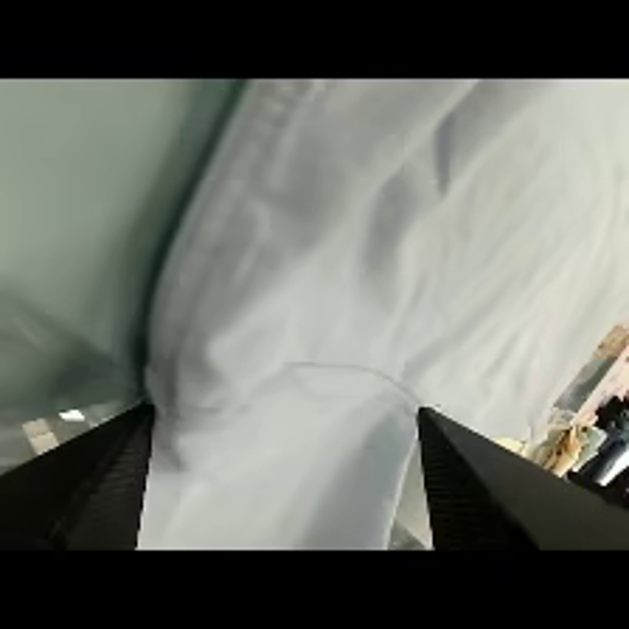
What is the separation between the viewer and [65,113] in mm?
109
